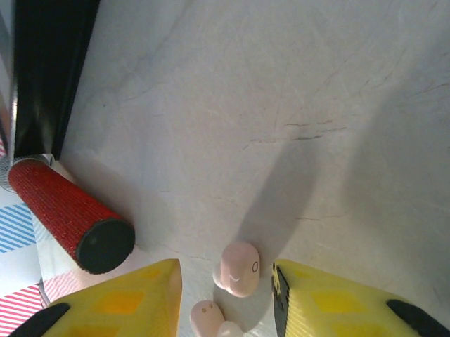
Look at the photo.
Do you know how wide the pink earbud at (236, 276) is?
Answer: 1.7 centimetres
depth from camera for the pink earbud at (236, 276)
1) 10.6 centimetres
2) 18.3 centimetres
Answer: 1) 10.6 centimetres
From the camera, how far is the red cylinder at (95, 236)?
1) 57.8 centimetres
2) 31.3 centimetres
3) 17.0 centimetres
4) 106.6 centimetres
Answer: 3) 17.0 centimetres
